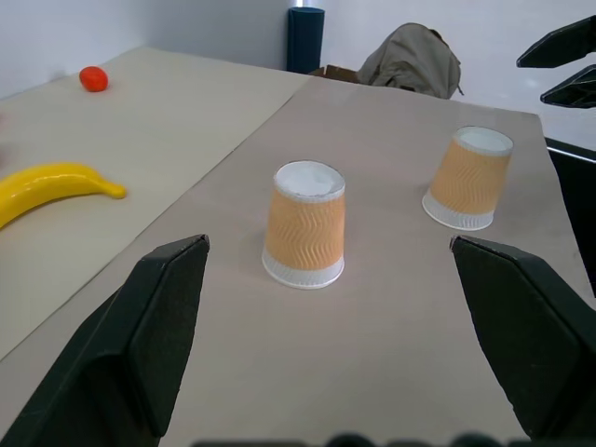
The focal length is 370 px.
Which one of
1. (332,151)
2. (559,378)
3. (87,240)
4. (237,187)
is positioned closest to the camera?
(559,378)

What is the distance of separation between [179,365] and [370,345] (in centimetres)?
20.6

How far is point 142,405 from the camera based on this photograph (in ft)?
0.211

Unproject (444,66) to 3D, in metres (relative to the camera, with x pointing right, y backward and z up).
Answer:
(0.471, -1.180, 0.516)

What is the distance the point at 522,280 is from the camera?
0.072 m

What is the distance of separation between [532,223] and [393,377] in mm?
251

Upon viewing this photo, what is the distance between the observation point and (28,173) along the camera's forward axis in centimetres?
35.3

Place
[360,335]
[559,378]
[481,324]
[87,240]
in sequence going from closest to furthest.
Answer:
1. [559,378]
2. [481,324]
3. [360,335]
4. [87,240]

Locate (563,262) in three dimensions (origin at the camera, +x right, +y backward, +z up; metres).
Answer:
(0.245, -0.336, -0.034)

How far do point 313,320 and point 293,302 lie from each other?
23mm

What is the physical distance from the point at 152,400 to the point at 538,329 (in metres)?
0.072

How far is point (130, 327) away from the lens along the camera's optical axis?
6.1 cm

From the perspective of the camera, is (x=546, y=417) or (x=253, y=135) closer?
(x=546, y=417)

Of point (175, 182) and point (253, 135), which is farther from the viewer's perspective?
point (253, 135)

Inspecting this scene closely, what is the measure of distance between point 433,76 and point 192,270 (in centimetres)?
126.1

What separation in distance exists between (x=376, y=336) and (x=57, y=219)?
31.4cm

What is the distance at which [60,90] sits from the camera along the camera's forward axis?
2.021 feet

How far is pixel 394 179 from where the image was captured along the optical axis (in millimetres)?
438

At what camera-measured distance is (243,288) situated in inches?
11.70

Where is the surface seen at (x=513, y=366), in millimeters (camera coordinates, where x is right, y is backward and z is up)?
(45, -76, -29)

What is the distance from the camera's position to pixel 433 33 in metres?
1.190

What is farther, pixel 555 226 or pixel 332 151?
pixel 332 151

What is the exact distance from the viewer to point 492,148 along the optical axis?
0.332 meters
